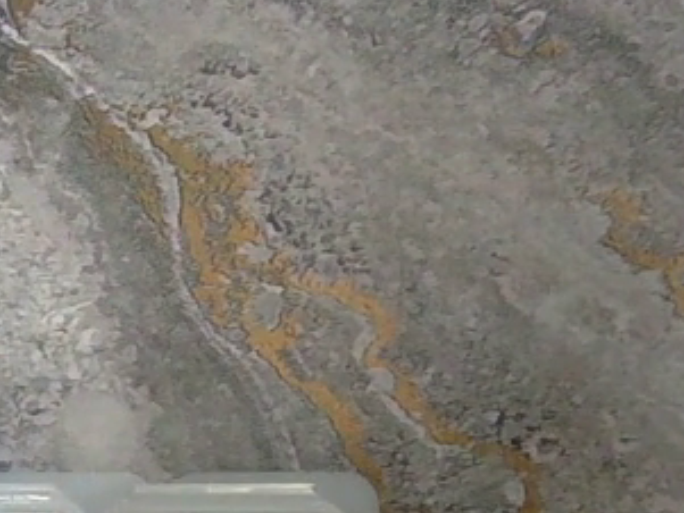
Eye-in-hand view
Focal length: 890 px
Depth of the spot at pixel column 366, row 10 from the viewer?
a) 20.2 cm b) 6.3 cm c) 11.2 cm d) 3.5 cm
c)
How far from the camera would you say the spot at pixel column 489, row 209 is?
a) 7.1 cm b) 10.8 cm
b)
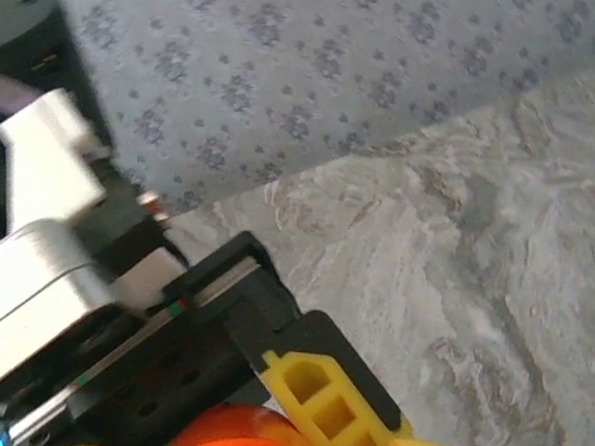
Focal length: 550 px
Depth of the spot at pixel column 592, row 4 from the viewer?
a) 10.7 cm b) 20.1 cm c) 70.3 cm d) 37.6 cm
c)
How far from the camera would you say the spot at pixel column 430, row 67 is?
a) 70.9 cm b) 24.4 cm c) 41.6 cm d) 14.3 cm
a)
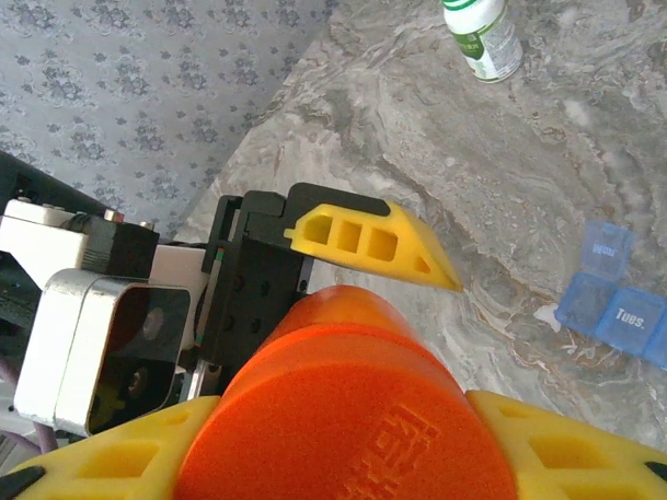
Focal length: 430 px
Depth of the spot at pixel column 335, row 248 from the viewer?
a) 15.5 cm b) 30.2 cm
a)
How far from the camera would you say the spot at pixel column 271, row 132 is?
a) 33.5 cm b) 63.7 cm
b)
